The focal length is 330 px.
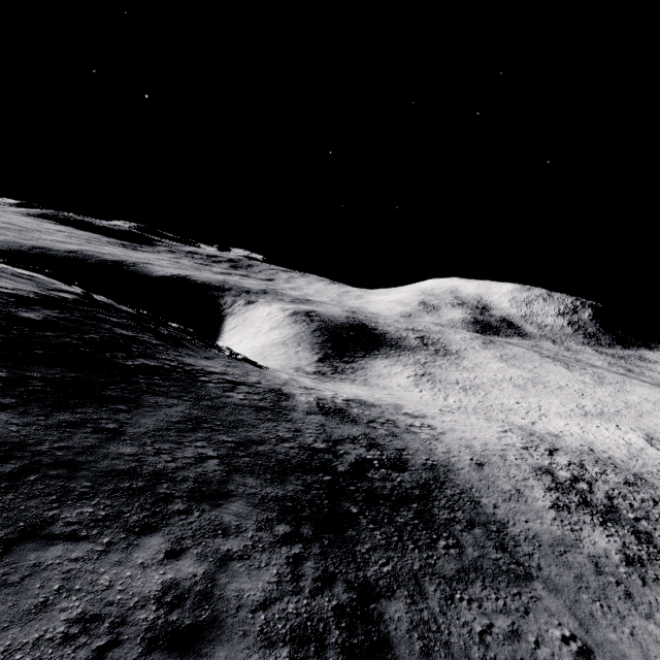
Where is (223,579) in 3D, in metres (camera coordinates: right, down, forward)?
(-2.56, 5.98, 7.92)

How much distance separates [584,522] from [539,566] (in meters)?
7.28

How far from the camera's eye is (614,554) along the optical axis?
16.2 m

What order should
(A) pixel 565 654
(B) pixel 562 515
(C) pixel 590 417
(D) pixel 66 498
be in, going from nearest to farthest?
(D) pixel 66 498 → (A) pixel 565 654 → (B) pixel 562 515 → (C) pixel 590 417

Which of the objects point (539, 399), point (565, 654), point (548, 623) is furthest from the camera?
point (539, 399)

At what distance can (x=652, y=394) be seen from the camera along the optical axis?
65.4m

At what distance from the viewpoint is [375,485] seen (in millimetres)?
15430

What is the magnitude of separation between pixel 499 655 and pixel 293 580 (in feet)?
19.5

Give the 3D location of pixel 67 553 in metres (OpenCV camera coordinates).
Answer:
(-5.57, 4.74, 7.01)

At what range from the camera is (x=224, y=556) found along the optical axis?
337 inches

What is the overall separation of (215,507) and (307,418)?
10.3 meters

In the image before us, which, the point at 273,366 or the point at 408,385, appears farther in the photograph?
the point at 408,385

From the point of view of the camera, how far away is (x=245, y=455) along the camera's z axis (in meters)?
13.4

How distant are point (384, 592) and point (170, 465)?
7662 mm

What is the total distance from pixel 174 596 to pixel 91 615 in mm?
1512

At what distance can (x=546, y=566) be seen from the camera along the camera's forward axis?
45.5 ft

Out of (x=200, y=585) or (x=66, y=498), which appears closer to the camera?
(x=200, y=585)

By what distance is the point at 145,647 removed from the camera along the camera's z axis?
5.99 m

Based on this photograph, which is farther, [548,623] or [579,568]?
[579,568]

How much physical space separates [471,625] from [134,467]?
1106 cm

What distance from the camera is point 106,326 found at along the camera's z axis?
66.5 feet

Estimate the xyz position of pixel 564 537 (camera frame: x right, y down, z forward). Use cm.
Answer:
(1172, 1038, 1648)

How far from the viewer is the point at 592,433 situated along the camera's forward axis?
1656 inches
